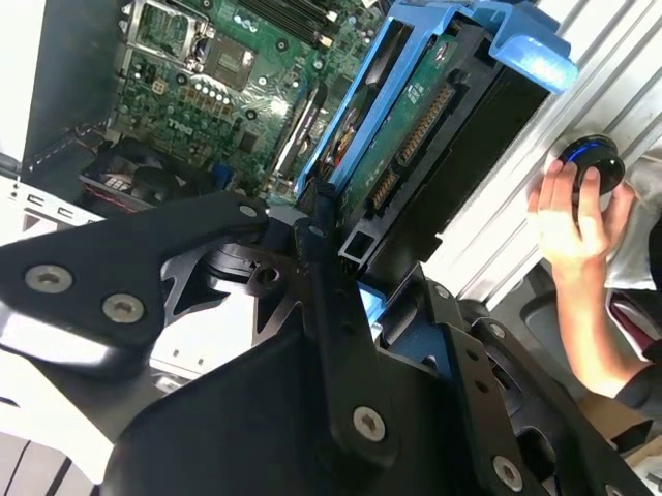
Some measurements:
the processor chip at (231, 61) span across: 4.2cm
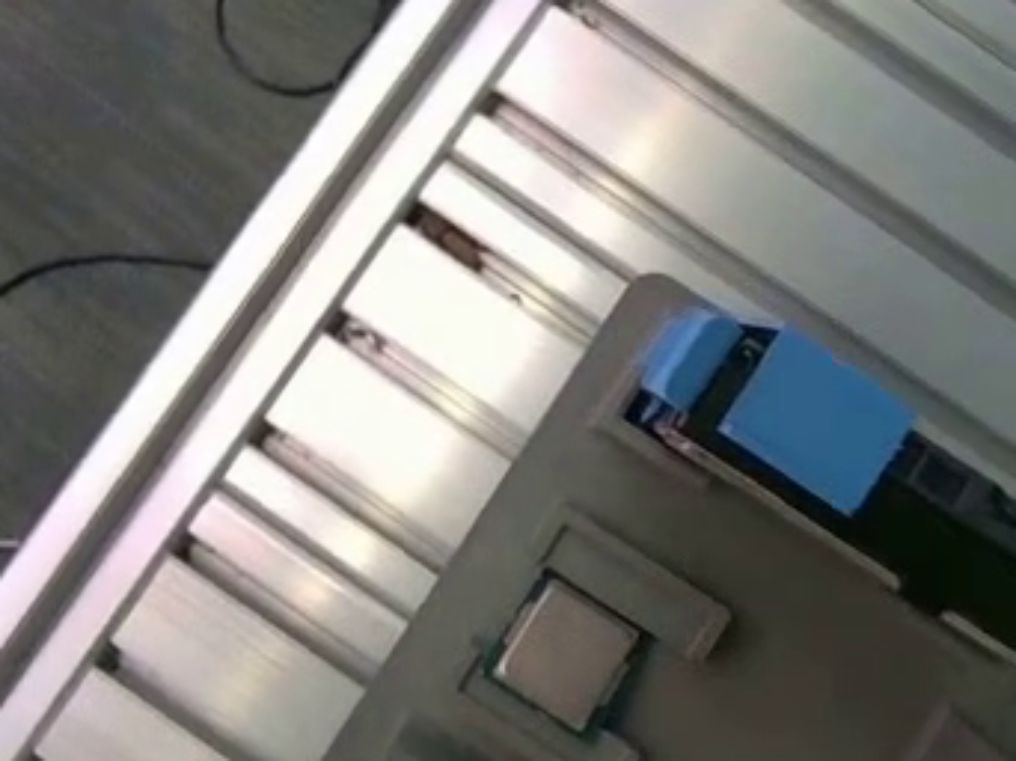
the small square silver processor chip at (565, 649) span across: 3.3cm
